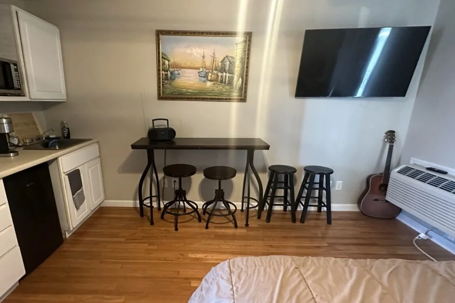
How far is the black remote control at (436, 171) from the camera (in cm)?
238.7
